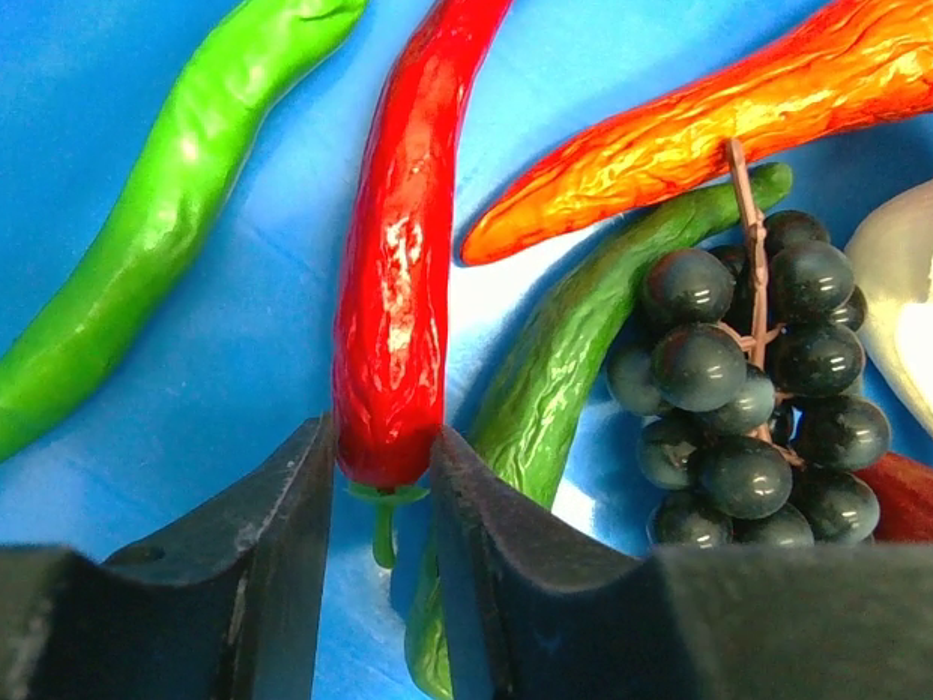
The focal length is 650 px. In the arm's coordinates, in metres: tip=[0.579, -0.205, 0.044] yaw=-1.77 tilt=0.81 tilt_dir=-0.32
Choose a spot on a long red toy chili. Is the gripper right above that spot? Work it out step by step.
Long red toy chili: pixel (392, 302)
Where the gripper would land: (379, 439)
Gap right in the image ≈ 0.002 m
Gap up in the image ≈ 0.031 m
Image right, in the arm's axes = (cos(yaw), sin(yaw)) = (cos(-1.77), sin(-1.77)) = (-0.198, -0.980)
Image up, in the arm's axes = (-sin(yaw), cos(yaw)) = (0.980, -0.198)
Move = gap right · image right + gap up · image up = 0.002 · (-0.198, -0.980) + 0.031 · (0.980, -0.198) = (0.030, -0.008) m
Target = tip + move = (0.579, -0.205) + (0.030, -0.008) = (0.609, -0.213) m
Distance to move = √(0.030² + (-0.008)²) = 0.031 m
Lined up (within 0.02 m)? 0.031 ≥ 0.02, so no
